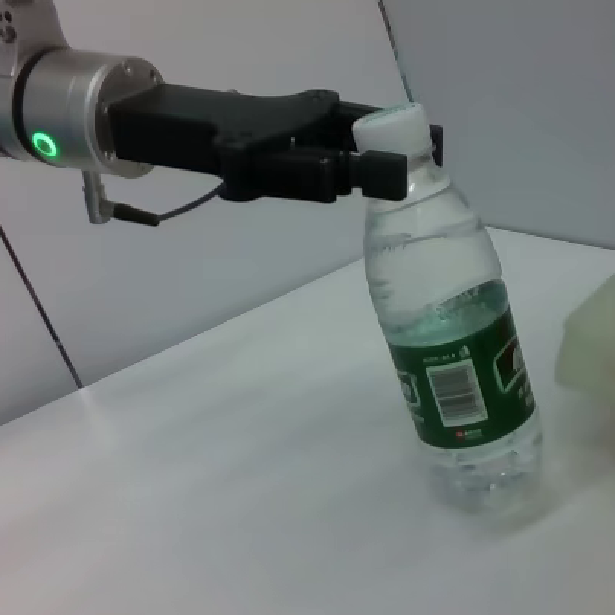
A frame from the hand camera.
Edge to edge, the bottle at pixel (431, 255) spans 5.9 cm.
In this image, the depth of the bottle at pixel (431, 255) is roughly 40.4 cm.
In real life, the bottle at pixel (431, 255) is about 20.2 cm long.
